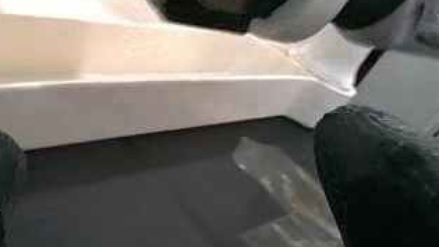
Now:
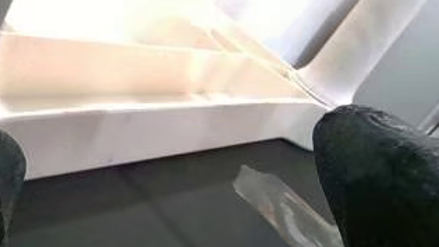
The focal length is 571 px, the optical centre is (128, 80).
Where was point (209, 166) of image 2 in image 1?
[209, 139]
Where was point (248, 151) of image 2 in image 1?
[248, 126]
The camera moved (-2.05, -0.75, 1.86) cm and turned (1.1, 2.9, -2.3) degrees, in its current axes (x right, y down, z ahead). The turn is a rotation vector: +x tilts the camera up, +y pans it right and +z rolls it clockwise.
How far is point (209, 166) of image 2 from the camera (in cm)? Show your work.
In image 1: (209, 139)
Lens distortion: small
With the camera's turn undone = (209, 139) rotated by (-1.1, -2.9, 2.3) degrees = (177, 152)
Disparity in x = 177 - 209 = -32 px
Pixels from centre = 177 - 128 = 49 px
Depth = (focal length · move right - pixels from centre · move ahead) / disparity = (571 · (-2.05) - 49 · 1.86) / (-32) = (-1170.55 - 91.14) / (-32) = -1261.69 / (-32) = 39.4 cm
